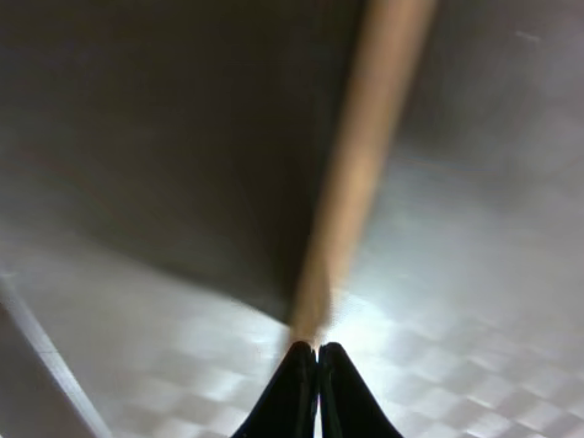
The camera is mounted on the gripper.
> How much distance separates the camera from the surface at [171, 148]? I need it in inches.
3.2 inches
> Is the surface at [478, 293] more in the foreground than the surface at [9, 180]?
no
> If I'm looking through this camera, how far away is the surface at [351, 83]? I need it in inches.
3.0 inches
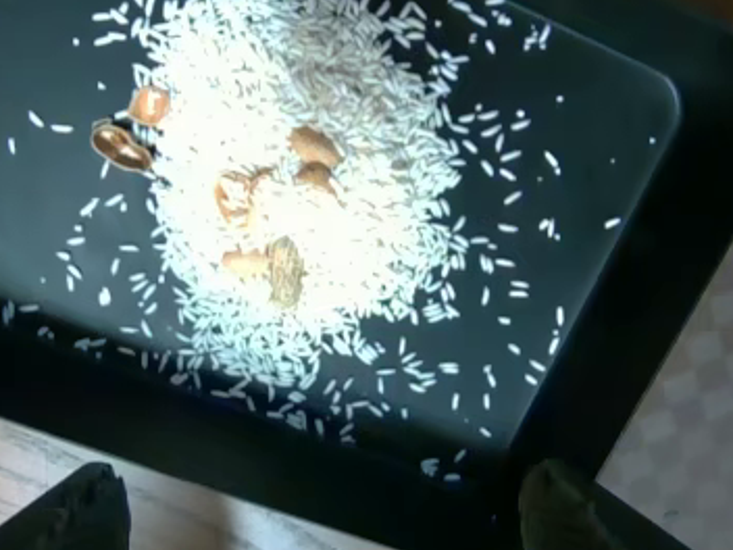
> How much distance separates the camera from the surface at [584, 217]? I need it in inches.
9.5 inches
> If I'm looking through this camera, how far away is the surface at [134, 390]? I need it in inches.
9.3 inches
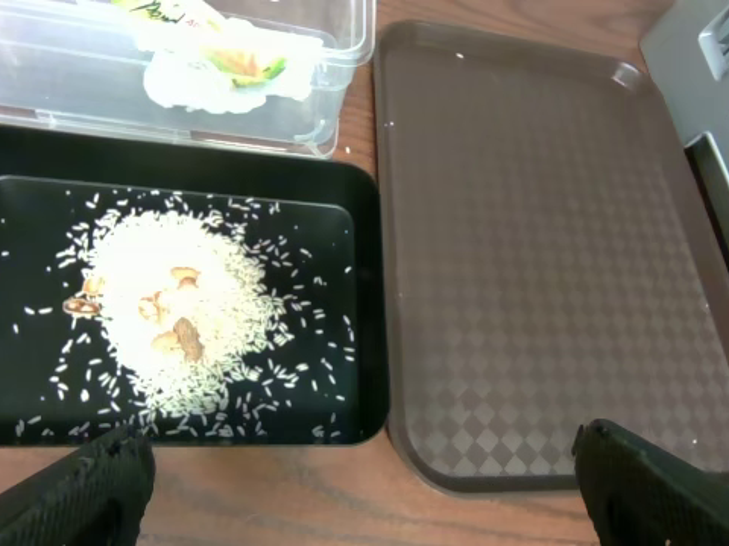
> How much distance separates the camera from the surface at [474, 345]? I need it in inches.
13.7 inches
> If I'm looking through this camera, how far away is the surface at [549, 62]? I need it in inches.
19.5 inches
